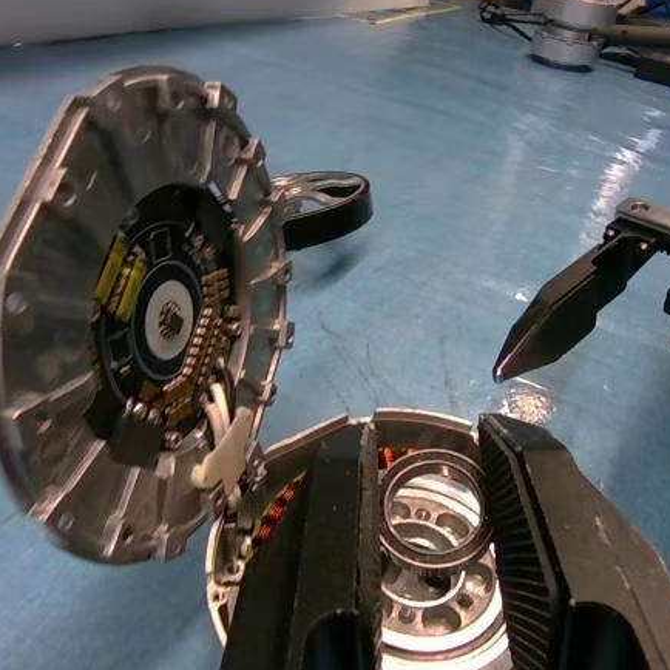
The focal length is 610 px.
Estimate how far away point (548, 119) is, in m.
0.538
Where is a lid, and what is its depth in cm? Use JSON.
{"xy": [133, 338], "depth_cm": 11.2}
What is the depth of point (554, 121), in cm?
54.1
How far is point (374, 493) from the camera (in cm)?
8.0
